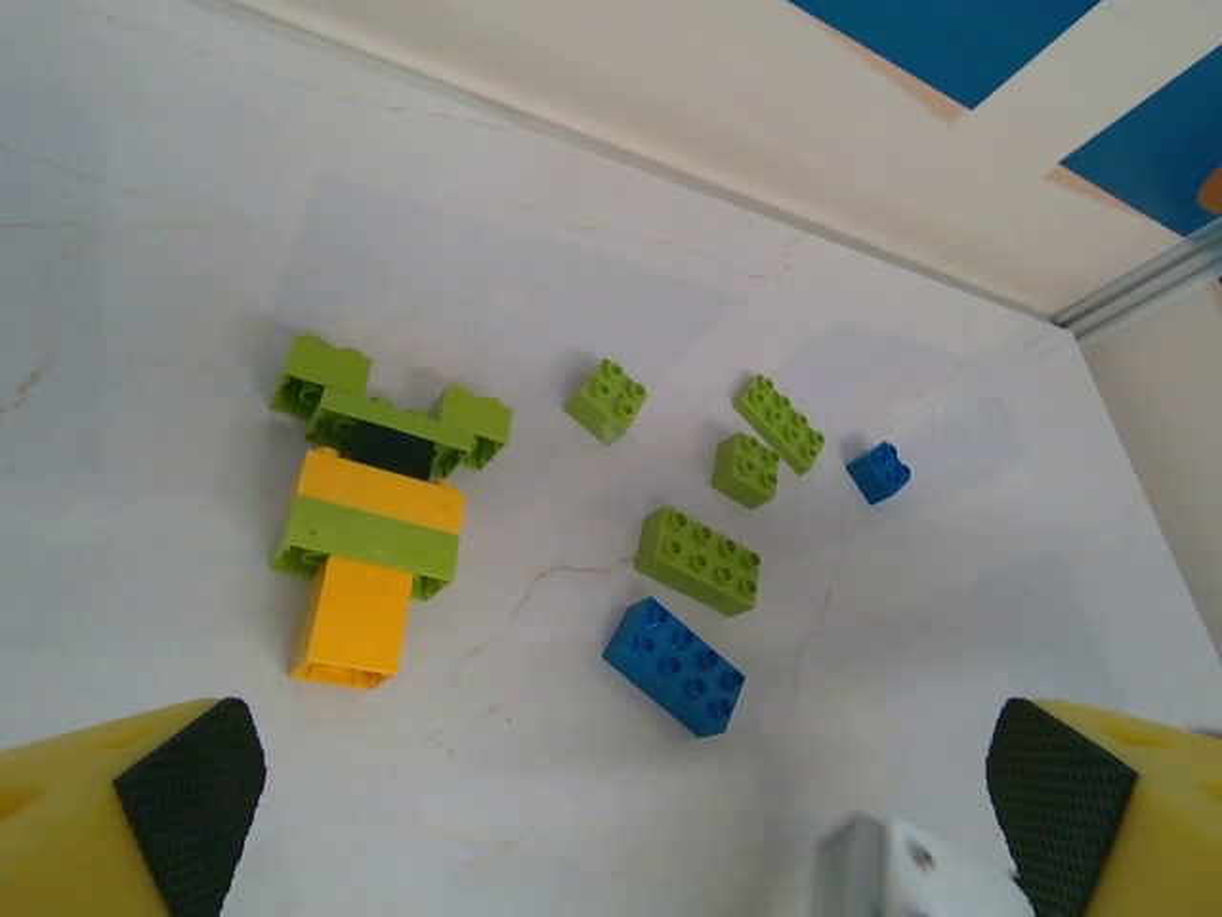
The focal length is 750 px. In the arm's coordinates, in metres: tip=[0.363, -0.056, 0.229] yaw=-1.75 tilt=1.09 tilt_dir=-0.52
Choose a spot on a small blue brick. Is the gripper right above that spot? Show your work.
Small blue brick: at (652, 650)
Where the gripper would land: (286, 844)
Offset right in the picture ≈ 0.135 m
Offset up in the picture ≈ 0.081 m
Picture right, in the arm's axes = (cos(yaw), sin(yaw)) = (cos(-1.75), sin(-1.75)) = (-0.178, -0.984)
Picture up, in the arm's axes = (-sin(yaw), cos(yaw)) = (0.984, -0.178)
Move = offset right × picture right + offset up × picture up = 0.135 × (-0.178, -0.984) + 0.081 × (0.984, -0.178) = (0.056, -0.147) m
New position = tip + move = (0.363, -0.056) + (0.056, -0.147) = (0.419, -0.203) m
Length of the move = √(0.056² + (-0.147)²) = 0.157 m
Lined up (within 0.02 m)? 0.157 ≥ 0.02, so no
